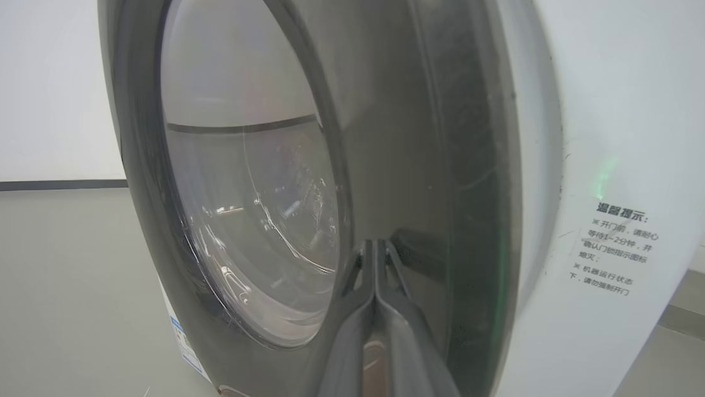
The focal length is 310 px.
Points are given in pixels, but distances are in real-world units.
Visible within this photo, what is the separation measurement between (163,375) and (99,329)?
26.6cm

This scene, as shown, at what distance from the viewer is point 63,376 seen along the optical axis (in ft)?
2.012

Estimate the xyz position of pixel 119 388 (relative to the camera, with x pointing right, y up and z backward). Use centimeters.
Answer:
(-45.9, -37.3, -58.9)

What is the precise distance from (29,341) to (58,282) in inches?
9.26

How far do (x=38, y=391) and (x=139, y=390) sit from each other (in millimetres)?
205

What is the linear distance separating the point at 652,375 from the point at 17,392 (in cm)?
126.6

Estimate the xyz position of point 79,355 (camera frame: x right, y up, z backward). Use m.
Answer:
(-0.607, -0.347, -0.668)

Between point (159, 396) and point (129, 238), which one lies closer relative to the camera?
point (159, 396)

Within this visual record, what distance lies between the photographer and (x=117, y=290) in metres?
0.875

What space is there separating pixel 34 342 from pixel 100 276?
259 millimetres

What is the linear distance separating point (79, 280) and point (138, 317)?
29.0 centimetres

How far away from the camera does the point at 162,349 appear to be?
0.683 metres

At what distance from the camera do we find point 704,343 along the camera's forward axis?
2.017ft

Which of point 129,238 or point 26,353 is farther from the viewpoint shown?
point 129,238

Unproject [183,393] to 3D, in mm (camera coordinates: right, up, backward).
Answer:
(-323, -373, -575)

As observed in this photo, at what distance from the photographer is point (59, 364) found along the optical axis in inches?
25.34

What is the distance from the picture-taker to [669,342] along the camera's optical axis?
0.628m

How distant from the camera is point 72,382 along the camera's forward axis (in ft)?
1.972

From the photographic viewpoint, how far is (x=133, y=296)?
867 millimetres

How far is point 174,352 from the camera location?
0.670 meters
